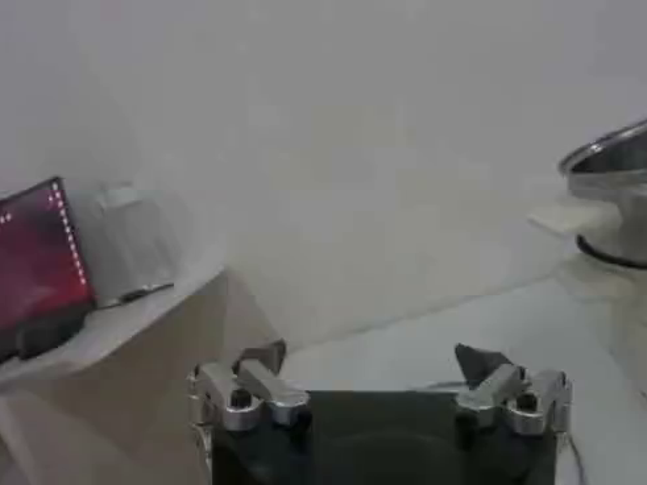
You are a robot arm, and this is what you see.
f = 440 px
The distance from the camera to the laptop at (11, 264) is 89.2 cm.
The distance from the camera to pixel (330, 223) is 77.0 cm.
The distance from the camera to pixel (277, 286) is 82.7 cm.
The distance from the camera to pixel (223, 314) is 86.8 cm.
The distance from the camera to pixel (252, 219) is 80.1 cm.
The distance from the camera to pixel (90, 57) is 78.9 cm.
